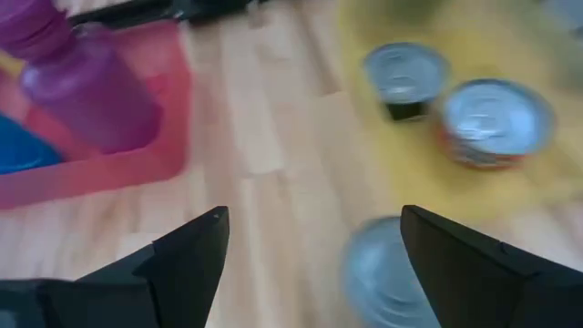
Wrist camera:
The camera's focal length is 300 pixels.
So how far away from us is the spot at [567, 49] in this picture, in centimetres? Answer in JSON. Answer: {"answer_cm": 29.4}
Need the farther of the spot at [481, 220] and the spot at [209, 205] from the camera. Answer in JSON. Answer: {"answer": "spot at [209, 205]"}
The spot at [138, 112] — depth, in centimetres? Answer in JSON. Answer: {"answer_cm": 25.5}
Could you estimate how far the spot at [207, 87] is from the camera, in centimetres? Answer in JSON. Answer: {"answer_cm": 37.5}
